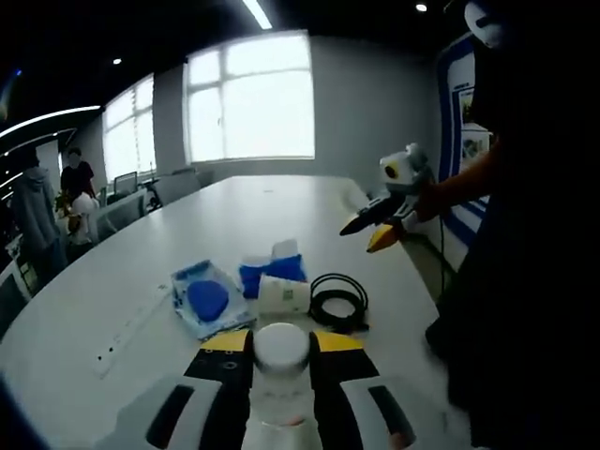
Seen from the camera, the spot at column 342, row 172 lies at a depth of 2239mm.
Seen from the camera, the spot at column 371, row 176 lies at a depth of 2165mm.
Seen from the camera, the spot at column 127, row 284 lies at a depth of 392mm.
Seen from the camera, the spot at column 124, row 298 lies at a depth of 345mm.
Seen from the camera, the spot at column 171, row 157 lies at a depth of 2656mm.
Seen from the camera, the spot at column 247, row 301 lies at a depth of 369mm.
